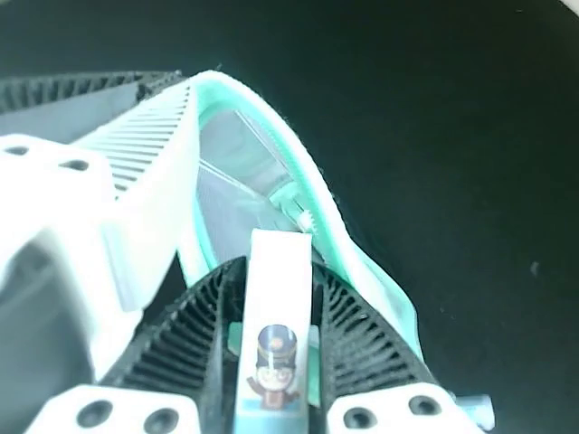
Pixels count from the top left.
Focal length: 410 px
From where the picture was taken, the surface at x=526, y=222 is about 321 mm away.
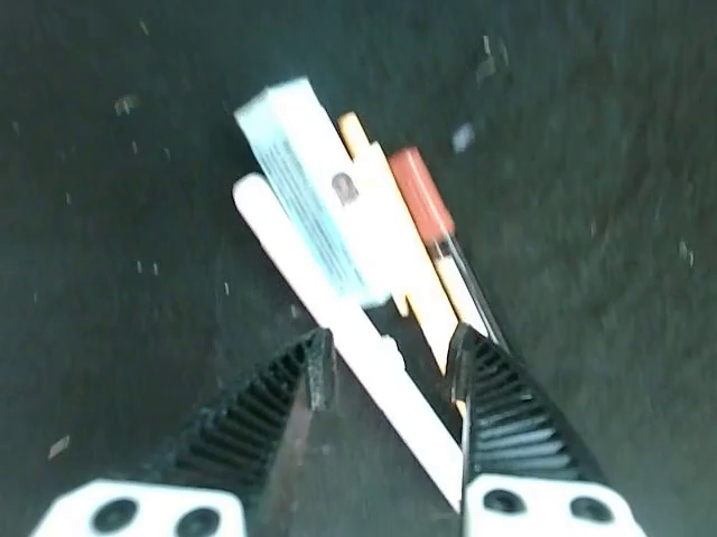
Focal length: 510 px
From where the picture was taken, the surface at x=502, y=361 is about 114 mm away.
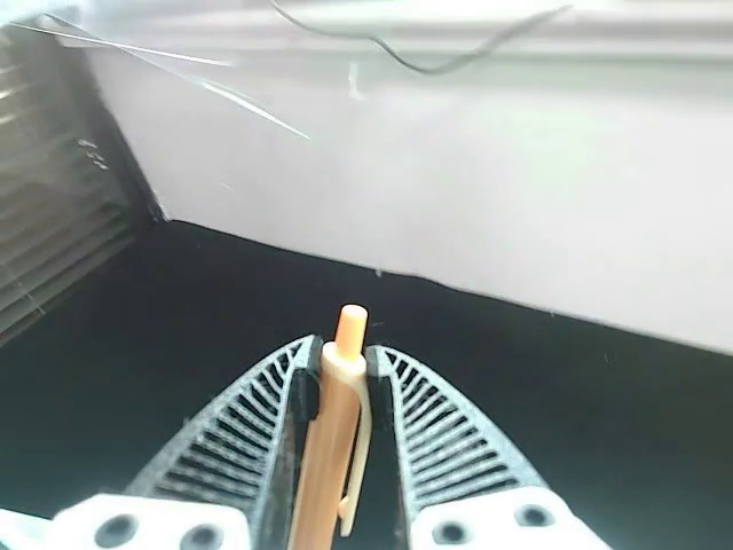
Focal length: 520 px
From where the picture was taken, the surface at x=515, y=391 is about 438 mm away.
